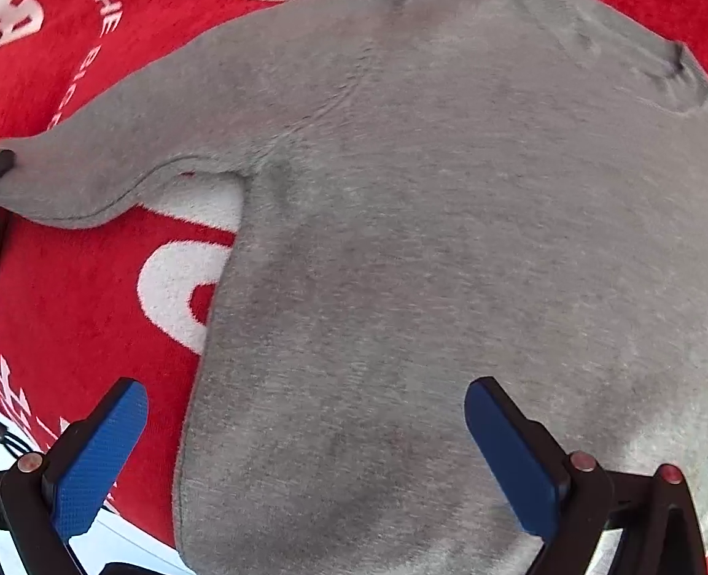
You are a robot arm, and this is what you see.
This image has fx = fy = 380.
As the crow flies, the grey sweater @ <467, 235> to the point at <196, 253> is 6 in.
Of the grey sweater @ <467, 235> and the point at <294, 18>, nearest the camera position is the grey sweater @ <467, 235>.
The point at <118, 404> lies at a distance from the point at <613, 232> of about 9 in.
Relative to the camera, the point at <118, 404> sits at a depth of 3 in.
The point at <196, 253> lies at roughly 8 in from the camera.
